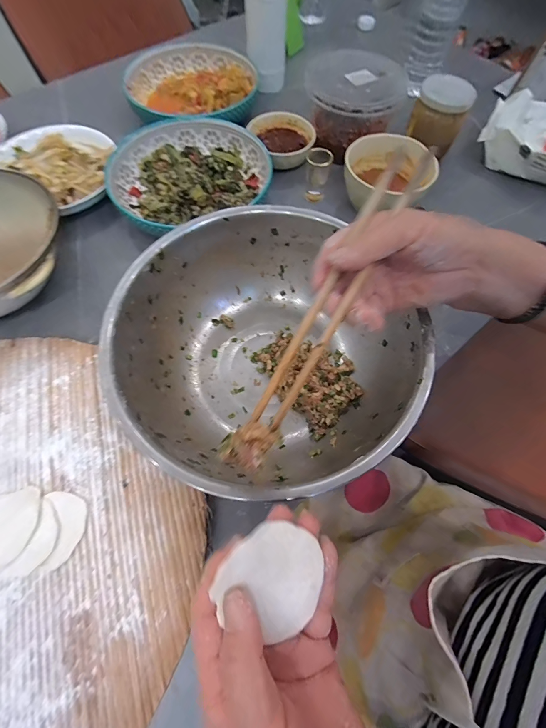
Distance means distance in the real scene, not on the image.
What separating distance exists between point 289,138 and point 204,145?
0.437ft

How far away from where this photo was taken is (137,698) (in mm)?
231

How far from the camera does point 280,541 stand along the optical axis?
172 millimetres

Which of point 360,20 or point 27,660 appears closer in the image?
point 27,660

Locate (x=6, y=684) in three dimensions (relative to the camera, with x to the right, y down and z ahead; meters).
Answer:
(-0.197, 0.237, 0.231)

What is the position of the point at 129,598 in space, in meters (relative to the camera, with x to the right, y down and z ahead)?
(-0.116, 0.190, 0.255)

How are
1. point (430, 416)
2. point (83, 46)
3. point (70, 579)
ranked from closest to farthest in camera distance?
point (70, 579) < point (430, 416) < point (83, 46)

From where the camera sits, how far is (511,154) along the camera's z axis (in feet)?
1.523

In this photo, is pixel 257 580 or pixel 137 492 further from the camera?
pixel 137 492

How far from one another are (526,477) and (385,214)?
58.1cm

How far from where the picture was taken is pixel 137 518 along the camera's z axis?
0.911 feet

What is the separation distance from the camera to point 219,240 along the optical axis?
33.2 centimetres

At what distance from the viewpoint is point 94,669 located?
236mm

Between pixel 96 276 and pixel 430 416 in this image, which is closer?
pixel 96 276

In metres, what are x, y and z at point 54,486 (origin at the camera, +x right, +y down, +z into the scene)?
(-0.199, 0.111, 0.286)

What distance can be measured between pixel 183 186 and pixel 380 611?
56.3 cm

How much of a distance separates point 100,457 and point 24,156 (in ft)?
1.549

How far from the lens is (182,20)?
0.866m

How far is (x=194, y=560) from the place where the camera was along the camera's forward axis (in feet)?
0.870

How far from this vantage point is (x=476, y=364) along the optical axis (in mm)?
536

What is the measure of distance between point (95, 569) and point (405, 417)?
0.921 ft

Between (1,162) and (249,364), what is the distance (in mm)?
469

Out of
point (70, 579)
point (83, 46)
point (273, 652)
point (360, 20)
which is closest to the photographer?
point (273, 652)
